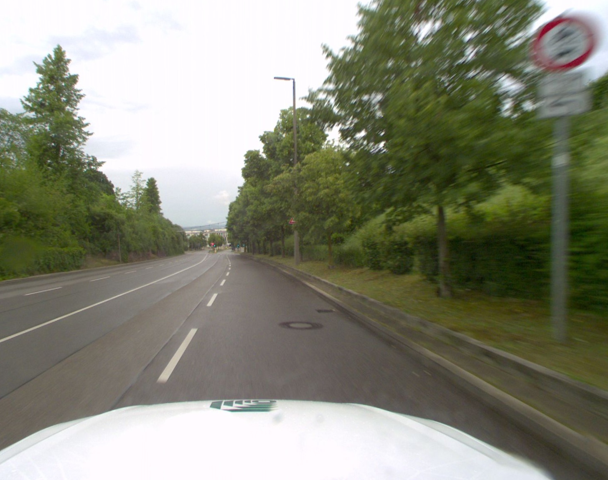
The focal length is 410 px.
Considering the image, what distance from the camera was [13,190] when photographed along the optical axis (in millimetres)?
21880

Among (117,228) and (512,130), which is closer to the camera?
(512,130)

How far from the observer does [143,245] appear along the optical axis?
156 feet

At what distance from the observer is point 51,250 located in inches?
861

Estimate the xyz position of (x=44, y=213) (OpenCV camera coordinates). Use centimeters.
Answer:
(-1475, -152, 2085)

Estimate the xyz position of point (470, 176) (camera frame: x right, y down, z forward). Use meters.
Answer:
(2.78, -1.08, 7.62)

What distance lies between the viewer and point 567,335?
5.26m

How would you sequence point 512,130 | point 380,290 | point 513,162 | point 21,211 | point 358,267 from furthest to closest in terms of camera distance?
1. point 21,211
2. point 358,267
3. point 380,290
4. point 513,162
5. point 512,130

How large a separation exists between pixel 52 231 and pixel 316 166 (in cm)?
1745

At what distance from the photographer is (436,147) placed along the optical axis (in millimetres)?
6225

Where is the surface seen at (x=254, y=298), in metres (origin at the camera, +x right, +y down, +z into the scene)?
(-1.59, 1.72, 12.03)

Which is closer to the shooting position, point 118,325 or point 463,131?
point 463,131

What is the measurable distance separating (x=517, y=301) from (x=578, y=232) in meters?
1.70

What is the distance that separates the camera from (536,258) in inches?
288

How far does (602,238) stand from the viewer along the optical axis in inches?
223

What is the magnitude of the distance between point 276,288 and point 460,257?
7.64 meters

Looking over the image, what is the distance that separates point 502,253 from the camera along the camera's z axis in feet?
24.8

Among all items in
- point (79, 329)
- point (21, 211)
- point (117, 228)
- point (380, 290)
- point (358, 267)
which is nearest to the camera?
point (79, 329)

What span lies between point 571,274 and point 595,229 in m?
0.75

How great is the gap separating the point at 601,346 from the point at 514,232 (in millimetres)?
2947

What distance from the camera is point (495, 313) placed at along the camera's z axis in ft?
22.3

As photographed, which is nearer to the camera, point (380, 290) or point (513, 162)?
point (513, 162)

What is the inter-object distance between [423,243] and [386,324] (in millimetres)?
3614
